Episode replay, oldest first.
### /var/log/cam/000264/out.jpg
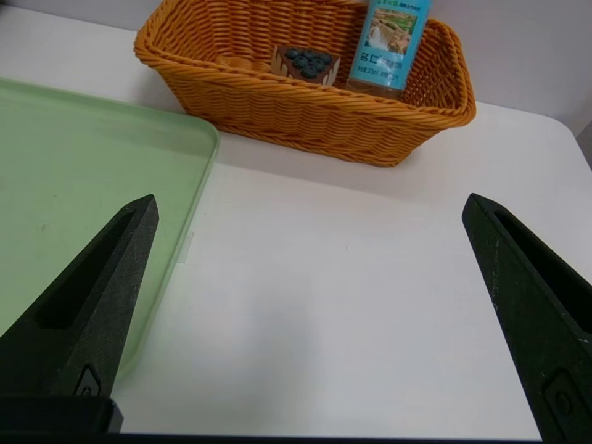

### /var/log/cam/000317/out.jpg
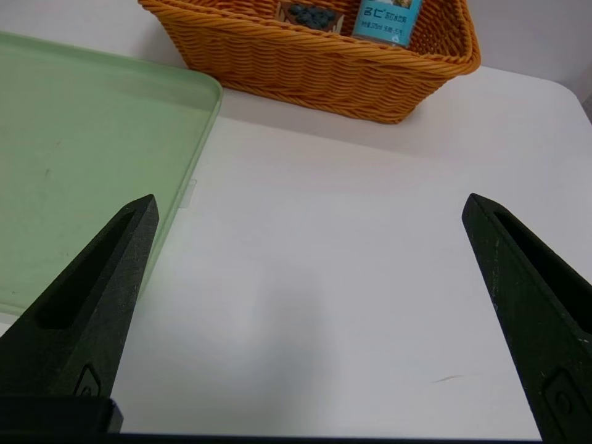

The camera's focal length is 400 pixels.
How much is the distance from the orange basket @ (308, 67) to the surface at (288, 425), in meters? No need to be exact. 0.28 metres.
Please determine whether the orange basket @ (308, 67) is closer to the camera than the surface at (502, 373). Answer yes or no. No.
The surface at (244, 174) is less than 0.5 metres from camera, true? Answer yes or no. Yes.
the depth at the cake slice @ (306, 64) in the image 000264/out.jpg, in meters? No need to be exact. 0.39 metres.
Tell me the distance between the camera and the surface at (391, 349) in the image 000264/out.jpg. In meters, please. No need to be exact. 0.28 metres.
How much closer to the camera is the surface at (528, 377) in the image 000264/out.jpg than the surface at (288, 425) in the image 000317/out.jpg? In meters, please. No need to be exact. 0.12 metres.
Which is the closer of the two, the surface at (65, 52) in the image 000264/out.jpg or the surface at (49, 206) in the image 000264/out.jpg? The surface at (49, 206) in the image 000264/out.jpg.
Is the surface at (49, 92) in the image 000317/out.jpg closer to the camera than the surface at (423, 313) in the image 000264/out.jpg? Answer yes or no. No.
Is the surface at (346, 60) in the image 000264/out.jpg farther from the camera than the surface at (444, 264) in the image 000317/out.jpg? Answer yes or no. Yes.
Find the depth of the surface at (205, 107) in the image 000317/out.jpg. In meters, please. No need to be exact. 0.37 metres.
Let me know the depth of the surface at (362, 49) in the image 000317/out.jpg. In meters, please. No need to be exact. 0.32 metres.
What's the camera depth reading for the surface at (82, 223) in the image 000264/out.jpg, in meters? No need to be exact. 0.30 metres.
